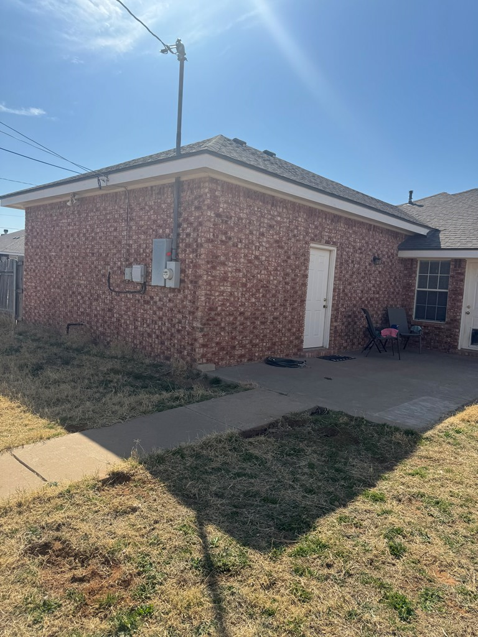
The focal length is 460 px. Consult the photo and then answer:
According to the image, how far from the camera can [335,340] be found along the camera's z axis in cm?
1073

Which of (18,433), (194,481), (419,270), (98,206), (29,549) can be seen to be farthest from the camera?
(419,270)

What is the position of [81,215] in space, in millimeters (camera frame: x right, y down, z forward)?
(-3607, -2364, 10578)

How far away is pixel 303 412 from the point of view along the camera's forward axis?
18.3ft

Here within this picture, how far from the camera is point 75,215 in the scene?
10.8m

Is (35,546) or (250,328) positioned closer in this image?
(35,546)

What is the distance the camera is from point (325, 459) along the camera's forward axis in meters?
4.32

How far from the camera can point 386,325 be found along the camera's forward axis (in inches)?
484

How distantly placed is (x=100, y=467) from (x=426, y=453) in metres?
3.08

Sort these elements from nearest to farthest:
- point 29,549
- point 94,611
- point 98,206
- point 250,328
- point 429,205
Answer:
point 94,611 < point 29,549 < point 250,328 < point 98,206 < point 429,205

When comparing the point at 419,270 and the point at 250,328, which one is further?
the point at 419,270

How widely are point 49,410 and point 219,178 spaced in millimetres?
4455

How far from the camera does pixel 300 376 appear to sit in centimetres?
768

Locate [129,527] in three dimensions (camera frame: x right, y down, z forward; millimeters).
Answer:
(-715, 1364, 3002)

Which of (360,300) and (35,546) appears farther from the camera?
(360,300)

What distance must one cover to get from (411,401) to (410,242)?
732 cm

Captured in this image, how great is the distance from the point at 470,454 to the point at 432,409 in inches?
63.1

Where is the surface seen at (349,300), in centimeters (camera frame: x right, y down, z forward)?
(263, -42, 1099)

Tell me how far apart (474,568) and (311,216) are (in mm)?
7665

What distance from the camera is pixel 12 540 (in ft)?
9.23

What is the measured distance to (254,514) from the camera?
3273mm

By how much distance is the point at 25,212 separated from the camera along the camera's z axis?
41.4 feet

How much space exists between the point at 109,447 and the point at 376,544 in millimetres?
2517
